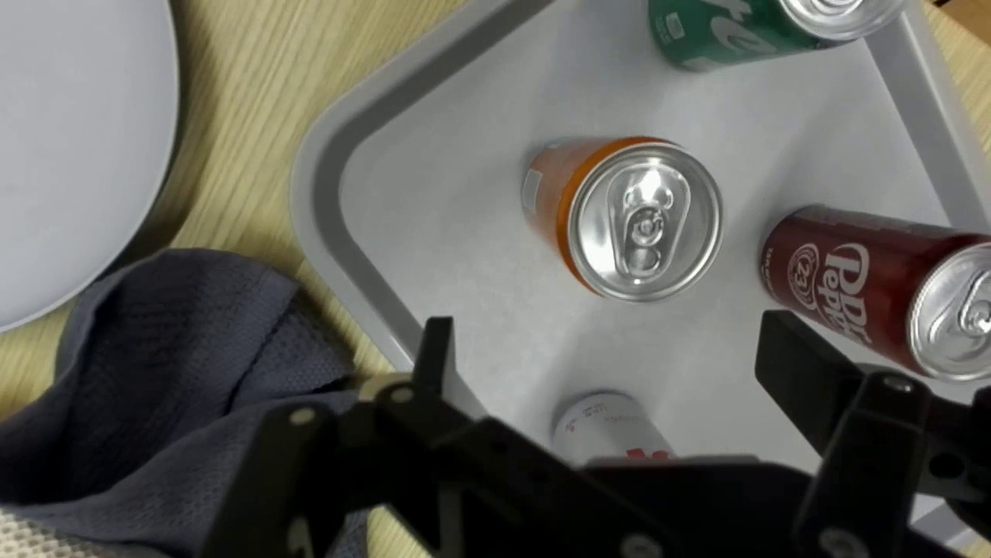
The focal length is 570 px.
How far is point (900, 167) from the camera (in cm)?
29.8
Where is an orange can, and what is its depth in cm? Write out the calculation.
Pixel: (621, 194)
Opposite edges: (619, 139), (626, 300)
Span in pixels = sqrt((626 - 619)^2 + (300 - 139)^2) = 161 px
Actual span ≈ 5.5 cm
Distance from the camera = focal length * actual span / span in pixels = 570 * 5.5 / 161 = 19.5 cm
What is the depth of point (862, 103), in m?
0.289
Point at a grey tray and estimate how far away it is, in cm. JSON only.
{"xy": [535, 72], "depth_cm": 27.2}
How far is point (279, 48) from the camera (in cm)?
26.1
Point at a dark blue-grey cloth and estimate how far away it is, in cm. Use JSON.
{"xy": [194, 347], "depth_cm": 27.0}
